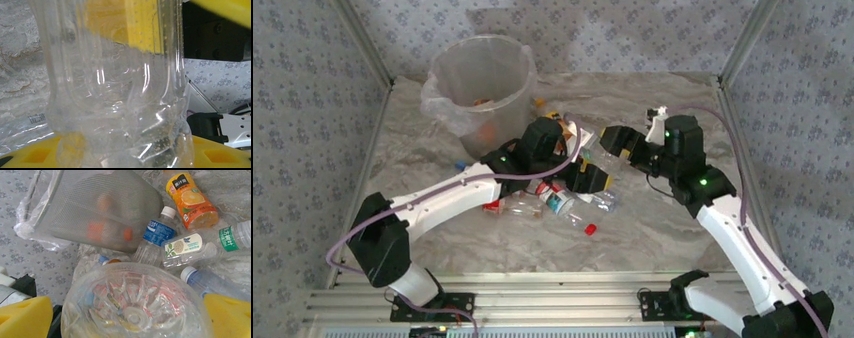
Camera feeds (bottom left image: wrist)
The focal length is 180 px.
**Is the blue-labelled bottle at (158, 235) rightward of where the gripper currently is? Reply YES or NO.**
YES

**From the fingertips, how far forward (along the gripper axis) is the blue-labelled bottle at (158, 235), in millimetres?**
Around 274 millimetres

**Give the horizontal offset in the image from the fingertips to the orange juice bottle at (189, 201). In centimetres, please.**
Right by 12.4 centimetres

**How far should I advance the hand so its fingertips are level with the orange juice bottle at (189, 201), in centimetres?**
Around 26.2 centimetres

